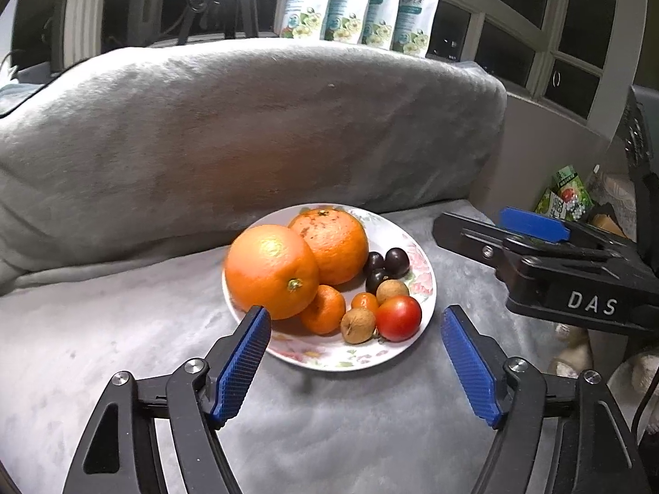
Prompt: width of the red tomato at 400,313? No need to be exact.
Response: 3 cm

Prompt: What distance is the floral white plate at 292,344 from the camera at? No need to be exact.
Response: 18 cm

